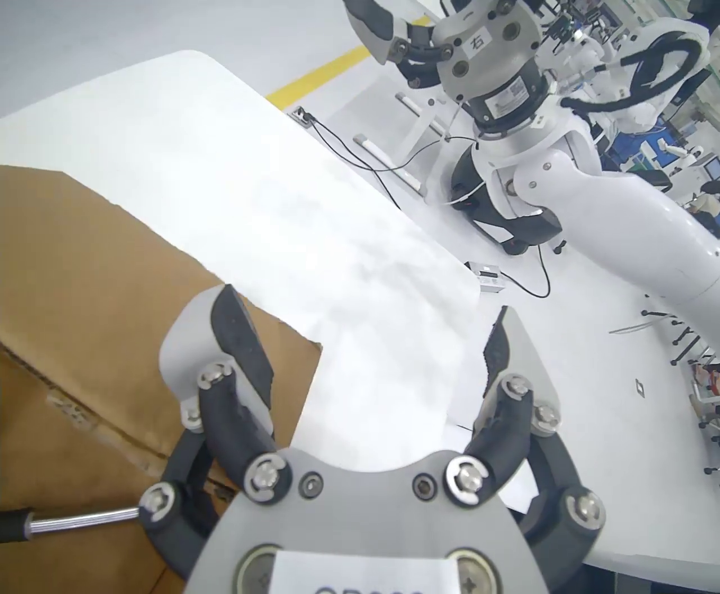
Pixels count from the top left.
Need the farther of pixel column 448, row 88 and pixel column 397, row 293 from the camera.
pixel column 397, row 293
Which sits closer to the camera, pixel column 183, row 502 or pixel column 286, row 31, in this frame?
pixel column 183, row 502
How far is pixel column 527, row 279 from me, looking through this camera? [centimetres] Number only.
157.5
Between pixel column 527, row 279 and pixel column 448, row 88, how far is it? [centimetres] Number only.
162.9
Based on this photo, what's the distance between pixel column 397, row 293 and pixel column 298, row 282? [centimetres] Number only.
14.1
Depth to pixel column 298, row 282, please. [centimetres] Number only.
31.8
Please report the distance between the lens and pixel column 293, row 66. [centimetres] Number only.
143.2
